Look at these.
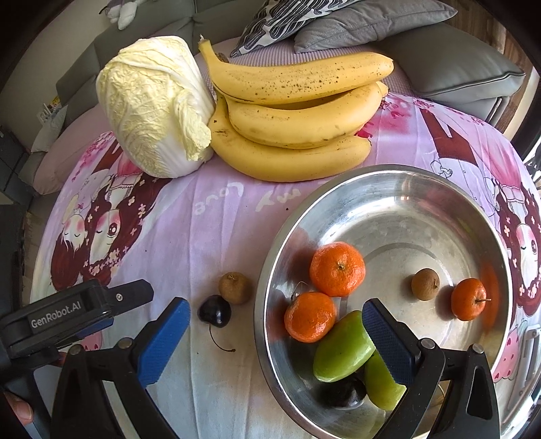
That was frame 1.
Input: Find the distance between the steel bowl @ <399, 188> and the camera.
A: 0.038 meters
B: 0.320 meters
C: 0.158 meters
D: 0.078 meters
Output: C: 0.158 meters
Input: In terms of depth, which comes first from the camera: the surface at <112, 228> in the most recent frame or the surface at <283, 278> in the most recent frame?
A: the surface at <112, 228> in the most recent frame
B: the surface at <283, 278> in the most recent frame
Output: B: the surface at <283, 278> in the most recent frame
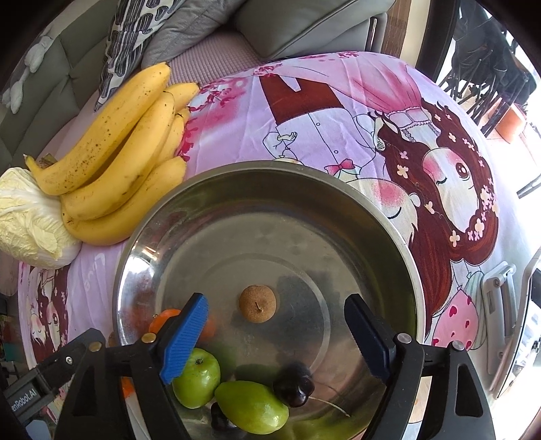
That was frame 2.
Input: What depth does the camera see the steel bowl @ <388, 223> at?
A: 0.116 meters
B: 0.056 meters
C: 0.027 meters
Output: A: 0.116 meters
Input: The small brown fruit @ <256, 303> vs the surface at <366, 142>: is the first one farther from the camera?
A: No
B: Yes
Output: A: No
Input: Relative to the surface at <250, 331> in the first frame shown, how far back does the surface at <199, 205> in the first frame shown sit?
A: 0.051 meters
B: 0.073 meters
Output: A: 0.051 meters
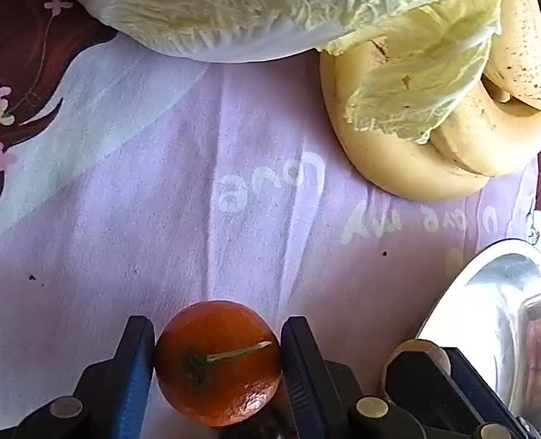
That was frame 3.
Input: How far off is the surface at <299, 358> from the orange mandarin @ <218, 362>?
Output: 0.022 meters
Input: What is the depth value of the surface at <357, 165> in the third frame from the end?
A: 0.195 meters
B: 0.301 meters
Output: A: 0.195 meters
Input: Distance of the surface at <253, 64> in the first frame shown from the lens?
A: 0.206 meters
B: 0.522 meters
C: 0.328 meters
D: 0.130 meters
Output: C: 0.328 meters
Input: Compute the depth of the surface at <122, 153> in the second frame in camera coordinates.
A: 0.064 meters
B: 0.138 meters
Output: B: 0.138 meters
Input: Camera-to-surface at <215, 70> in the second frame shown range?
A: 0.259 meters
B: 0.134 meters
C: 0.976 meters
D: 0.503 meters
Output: A: 0.259 meters
